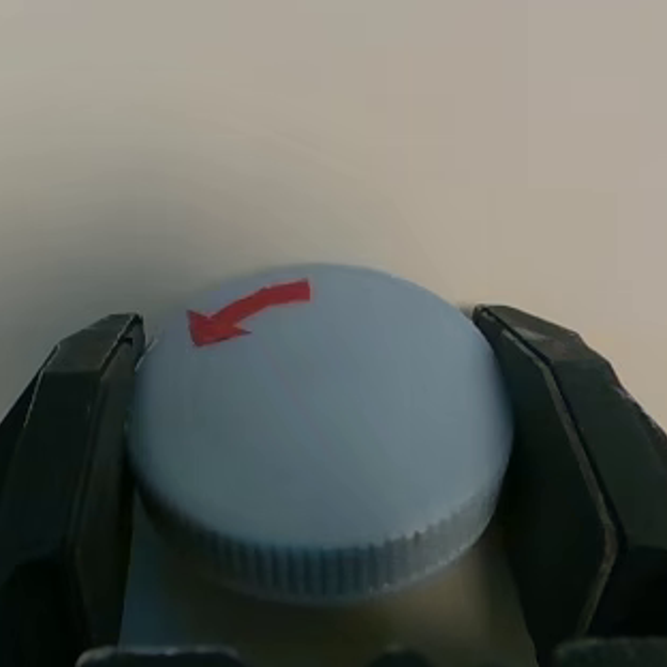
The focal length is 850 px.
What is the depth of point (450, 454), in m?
0.099
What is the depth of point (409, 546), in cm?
9.4
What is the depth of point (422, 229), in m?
0.144
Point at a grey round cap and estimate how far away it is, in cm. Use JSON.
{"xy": [323, 409], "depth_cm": 10.2}
